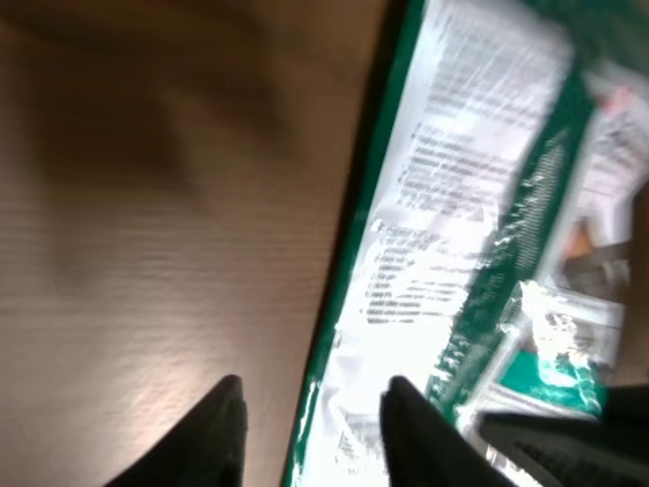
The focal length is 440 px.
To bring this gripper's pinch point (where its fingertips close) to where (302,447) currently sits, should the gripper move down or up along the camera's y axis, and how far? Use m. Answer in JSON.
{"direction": "down", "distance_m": 0.048}

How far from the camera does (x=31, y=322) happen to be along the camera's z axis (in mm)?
126

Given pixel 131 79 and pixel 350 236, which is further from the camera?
pixel 350 236

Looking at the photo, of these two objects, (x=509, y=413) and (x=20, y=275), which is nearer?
(x=20, y=275)

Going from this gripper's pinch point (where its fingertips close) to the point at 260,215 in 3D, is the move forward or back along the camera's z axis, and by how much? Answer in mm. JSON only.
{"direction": "forward", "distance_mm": 51}

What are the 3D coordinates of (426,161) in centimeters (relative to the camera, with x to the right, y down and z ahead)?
(3.7, -3.0, 16.3)

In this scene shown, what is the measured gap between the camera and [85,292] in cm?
13.0

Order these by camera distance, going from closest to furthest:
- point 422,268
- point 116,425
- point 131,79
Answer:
point 131,79, point 116,425, point 422,268

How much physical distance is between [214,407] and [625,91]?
8.58 inches

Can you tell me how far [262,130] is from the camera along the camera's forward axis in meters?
0.139

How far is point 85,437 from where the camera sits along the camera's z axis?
0.464ft

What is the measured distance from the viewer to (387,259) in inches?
6.55

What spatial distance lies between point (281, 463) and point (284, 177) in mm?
115

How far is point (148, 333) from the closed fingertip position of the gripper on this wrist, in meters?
0.071

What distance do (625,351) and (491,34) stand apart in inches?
7.81

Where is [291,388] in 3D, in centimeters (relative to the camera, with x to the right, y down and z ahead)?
(-1.3, 5.6, 16.9)

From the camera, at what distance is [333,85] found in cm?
14.4

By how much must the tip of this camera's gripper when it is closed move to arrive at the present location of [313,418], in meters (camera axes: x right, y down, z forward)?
(-0.001, 0.035, 0.078)

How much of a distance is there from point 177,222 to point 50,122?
43 mm

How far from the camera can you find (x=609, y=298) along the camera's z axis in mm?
232

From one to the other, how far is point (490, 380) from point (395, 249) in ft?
0.250

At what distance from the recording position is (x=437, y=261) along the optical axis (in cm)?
17.6

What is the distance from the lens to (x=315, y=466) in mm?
180

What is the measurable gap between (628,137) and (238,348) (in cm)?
19.9

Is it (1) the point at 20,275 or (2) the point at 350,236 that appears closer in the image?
(1) the point at 20,275

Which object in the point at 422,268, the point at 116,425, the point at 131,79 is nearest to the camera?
the point at 131,79

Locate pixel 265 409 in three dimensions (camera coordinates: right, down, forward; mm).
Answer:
(-23, 63, 167)
